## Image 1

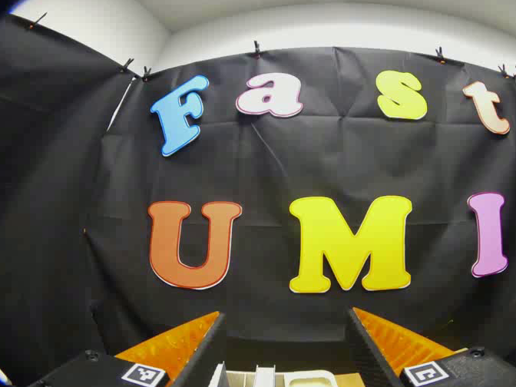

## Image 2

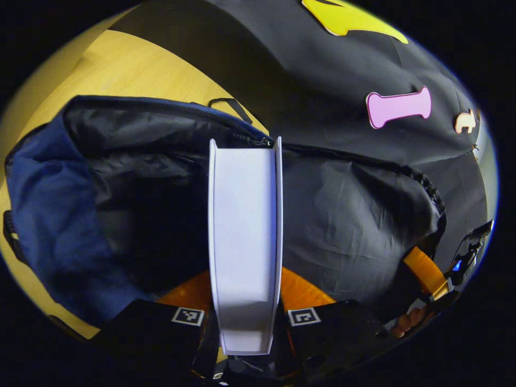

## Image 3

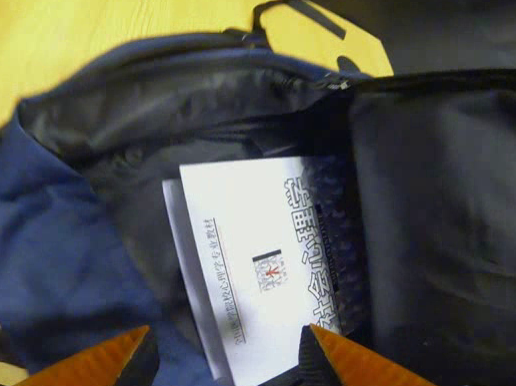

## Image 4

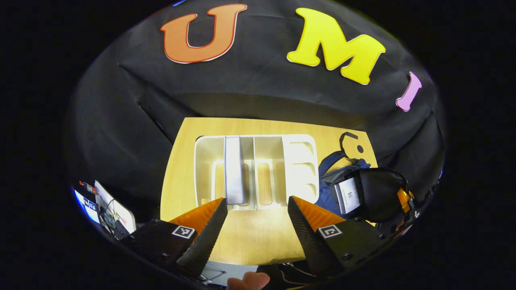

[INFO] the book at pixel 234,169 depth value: 0.264 m
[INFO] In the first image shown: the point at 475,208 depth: 0.471 m
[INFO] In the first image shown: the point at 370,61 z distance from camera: 0.718 m
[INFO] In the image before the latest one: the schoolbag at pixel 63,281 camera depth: 0.155 m
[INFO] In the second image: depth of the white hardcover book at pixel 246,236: 0.092 m
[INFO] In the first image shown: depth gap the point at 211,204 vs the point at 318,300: 0.146 m
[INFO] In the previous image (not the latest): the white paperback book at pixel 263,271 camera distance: 0.203 m
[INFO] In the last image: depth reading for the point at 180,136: 0.557 m
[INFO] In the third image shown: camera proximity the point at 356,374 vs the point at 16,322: The point at 356,374
